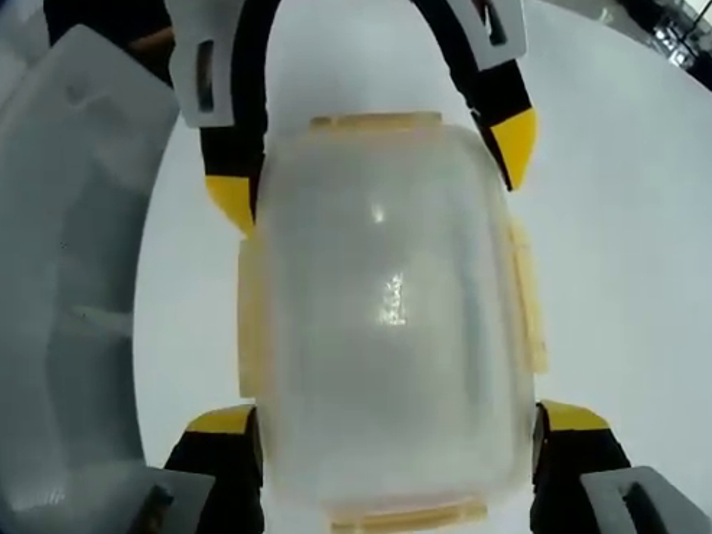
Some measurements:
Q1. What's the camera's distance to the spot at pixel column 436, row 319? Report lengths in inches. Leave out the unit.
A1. 5.2

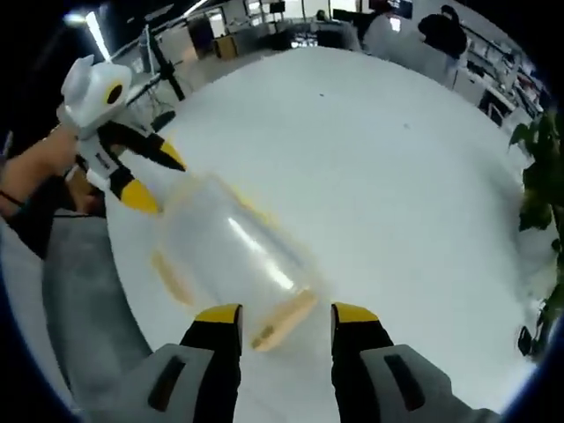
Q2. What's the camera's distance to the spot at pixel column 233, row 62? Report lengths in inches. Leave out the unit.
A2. 121.1

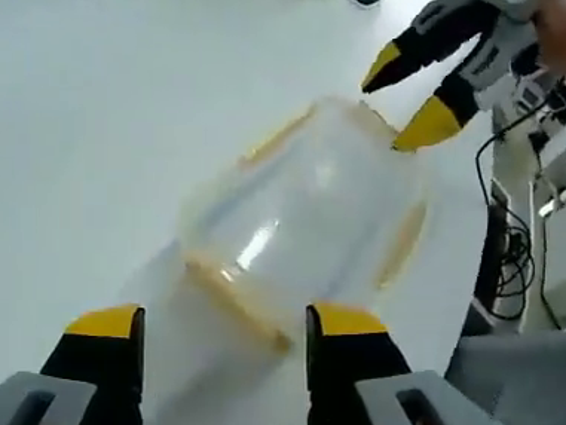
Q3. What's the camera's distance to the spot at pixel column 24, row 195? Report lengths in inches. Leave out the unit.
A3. 6.8

